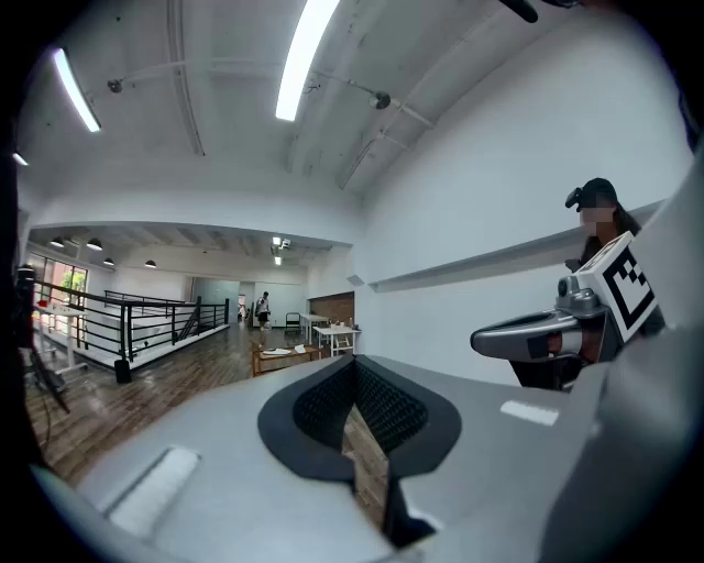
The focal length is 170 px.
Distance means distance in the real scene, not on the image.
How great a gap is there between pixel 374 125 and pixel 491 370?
2.734 meters

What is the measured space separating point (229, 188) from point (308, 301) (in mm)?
5177

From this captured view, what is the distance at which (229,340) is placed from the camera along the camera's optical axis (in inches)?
157.11

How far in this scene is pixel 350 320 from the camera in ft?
9.112

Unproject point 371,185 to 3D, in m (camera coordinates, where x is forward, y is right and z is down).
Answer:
(2.614, 0.288, -1.548)

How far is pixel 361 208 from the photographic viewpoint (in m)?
2.819

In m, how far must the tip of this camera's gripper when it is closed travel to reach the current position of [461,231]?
1.494

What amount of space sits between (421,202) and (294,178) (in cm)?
199.1

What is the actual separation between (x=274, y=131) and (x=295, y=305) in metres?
5.598

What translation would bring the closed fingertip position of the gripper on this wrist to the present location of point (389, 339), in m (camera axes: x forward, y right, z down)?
(2.075, 0.485, 0.824)

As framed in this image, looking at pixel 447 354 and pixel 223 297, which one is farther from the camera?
pixel 223 297

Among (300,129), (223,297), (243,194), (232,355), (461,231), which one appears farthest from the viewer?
(223,297)

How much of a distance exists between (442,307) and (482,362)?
0.617 m

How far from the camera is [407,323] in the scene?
75.59 inches

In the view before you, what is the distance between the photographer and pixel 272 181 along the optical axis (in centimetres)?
220.3

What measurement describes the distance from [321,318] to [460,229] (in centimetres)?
454.5

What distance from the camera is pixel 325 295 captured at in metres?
4.849

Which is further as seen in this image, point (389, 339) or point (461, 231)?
point (389, 339)

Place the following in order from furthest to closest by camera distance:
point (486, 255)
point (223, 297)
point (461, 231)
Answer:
point (223, 297), point (461, 231), point (486, 255)

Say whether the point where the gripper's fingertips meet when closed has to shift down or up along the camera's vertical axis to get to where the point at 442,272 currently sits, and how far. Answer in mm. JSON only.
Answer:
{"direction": "up", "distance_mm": 92}

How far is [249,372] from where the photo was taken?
223.3 cm

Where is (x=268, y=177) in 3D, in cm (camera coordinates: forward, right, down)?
(218.8, -132.2, -152.9)

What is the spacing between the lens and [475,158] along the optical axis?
3.459 ft

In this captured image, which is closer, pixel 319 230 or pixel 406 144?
pixel 406 144

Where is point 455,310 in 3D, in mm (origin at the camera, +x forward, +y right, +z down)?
(1371, 933, 319)

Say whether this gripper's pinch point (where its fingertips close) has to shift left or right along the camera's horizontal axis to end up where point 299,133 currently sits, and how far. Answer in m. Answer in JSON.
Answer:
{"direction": "left", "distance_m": 0.682}

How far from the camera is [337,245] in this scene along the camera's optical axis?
2.719 m
